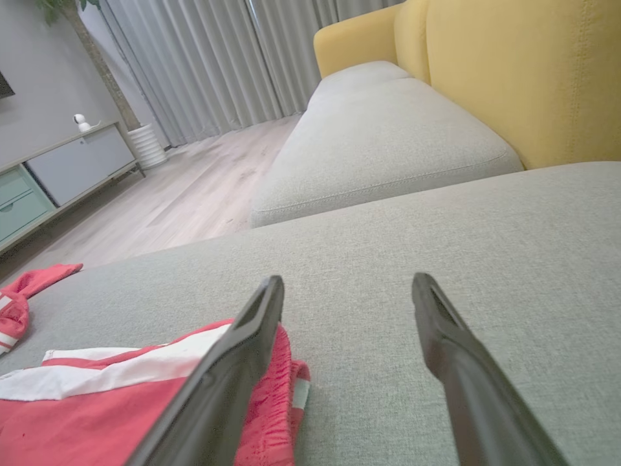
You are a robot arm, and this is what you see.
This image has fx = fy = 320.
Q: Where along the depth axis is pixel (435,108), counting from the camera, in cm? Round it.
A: 83 centimeters
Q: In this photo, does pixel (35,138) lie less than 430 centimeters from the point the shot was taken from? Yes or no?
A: Yes
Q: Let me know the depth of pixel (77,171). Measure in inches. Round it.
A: 94 inches
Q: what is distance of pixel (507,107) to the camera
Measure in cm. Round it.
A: 62 centimeters
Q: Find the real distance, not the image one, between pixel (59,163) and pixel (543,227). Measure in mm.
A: 2773 millimeters
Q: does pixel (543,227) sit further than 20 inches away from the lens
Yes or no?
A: No
